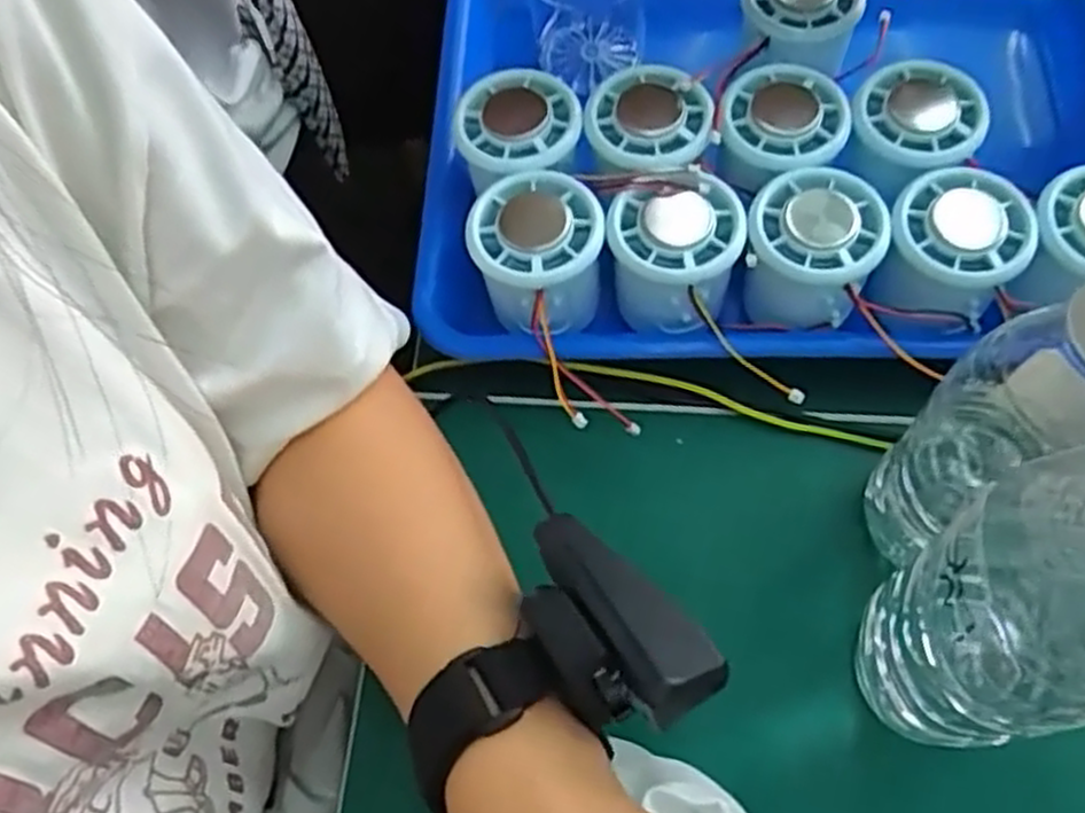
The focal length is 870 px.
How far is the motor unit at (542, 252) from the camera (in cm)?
37.2
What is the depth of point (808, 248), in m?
0.344
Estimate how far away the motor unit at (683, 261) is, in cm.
37.0
